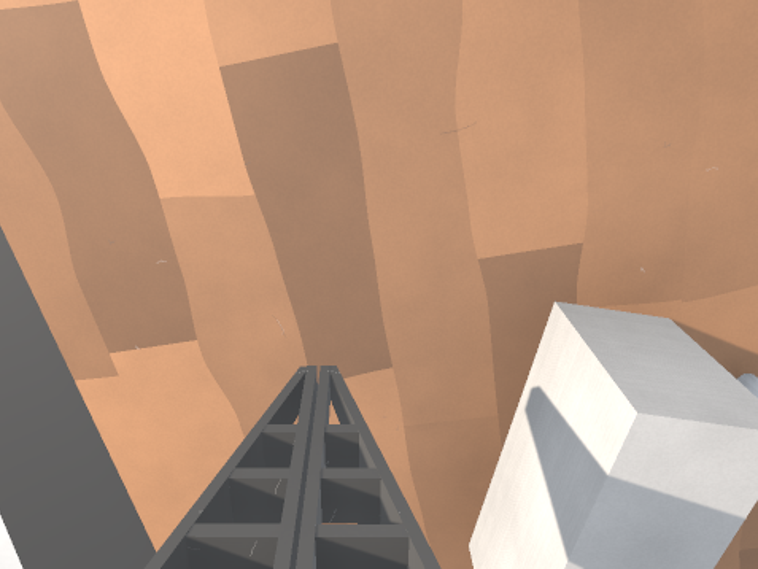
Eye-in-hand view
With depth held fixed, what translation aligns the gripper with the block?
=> right by 74 mm, then down by 11 mm
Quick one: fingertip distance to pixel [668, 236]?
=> 118 mm
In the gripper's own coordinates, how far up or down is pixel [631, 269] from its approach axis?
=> up by 13 mm
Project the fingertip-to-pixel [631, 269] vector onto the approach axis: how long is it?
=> 43 mm
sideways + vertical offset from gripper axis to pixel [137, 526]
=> left by 83 mm, then down by 108 mm
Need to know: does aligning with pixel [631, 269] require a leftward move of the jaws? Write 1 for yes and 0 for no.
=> 0
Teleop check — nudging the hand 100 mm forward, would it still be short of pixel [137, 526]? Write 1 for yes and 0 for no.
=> 0
